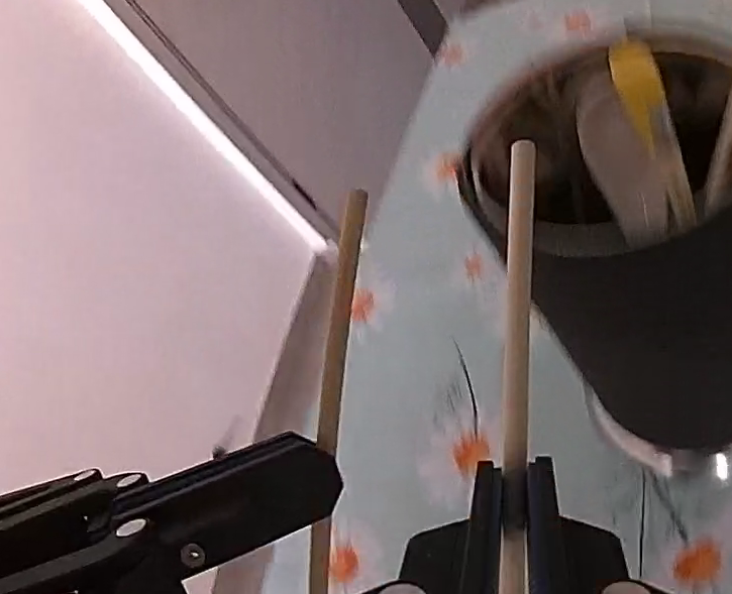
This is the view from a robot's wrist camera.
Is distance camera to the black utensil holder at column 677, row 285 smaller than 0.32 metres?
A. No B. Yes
B
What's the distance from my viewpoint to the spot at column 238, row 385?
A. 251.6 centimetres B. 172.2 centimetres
B
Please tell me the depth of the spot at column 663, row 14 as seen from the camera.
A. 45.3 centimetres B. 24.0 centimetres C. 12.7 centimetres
A
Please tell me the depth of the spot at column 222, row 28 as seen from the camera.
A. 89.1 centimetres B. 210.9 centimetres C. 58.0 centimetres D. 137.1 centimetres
D
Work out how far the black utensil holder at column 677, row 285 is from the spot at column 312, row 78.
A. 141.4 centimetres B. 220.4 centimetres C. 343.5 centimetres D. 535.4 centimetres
A
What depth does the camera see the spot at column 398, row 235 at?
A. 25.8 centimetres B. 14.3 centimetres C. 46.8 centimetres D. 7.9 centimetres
C
